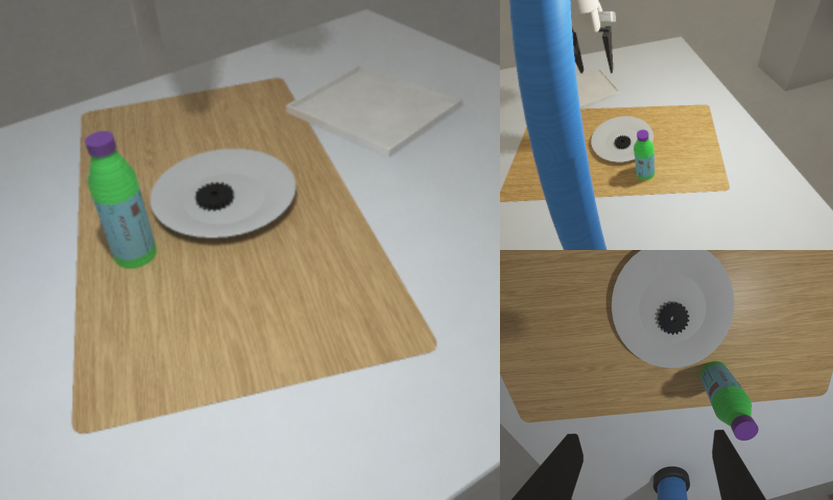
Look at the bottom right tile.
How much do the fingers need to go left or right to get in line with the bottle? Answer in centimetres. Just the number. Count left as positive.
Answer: -9.8
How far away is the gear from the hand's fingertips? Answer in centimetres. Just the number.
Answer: 27.2
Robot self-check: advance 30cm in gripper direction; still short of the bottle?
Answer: no
